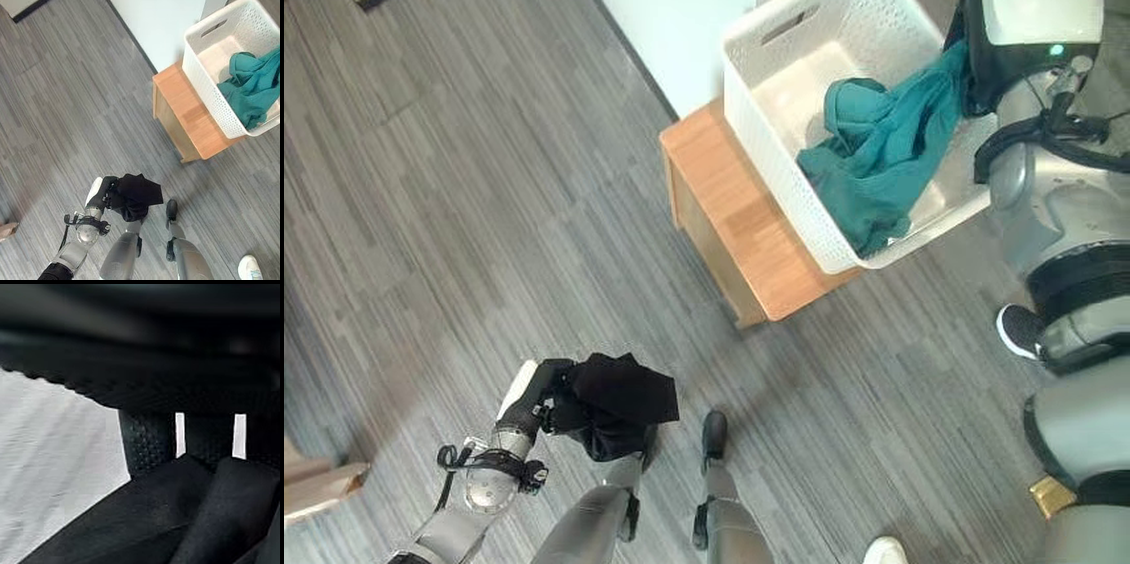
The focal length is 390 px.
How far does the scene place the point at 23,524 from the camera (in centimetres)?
60.5

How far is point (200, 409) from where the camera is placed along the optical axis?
8.6 centimetres

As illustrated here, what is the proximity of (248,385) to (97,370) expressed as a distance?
25 millimetres

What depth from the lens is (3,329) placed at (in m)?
0.065

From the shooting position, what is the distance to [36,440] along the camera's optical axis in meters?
0.672

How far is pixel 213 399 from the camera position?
79 millimetres

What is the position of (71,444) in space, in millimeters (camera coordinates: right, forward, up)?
(-105, 684, -36)

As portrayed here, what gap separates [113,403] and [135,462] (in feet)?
0.125

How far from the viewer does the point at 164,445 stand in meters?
0.119

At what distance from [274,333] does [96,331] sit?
25 mm

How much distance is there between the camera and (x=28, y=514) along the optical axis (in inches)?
24.17

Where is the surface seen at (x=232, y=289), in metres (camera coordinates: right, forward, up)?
(0.012, 0.051, 0.017)

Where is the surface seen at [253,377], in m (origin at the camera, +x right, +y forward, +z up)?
(0.018, 0.064, 0.008)

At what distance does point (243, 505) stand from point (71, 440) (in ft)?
1.982

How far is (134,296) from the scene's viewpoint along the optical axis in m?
0.055

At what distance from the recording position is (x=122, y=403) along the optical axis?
0.088 meters
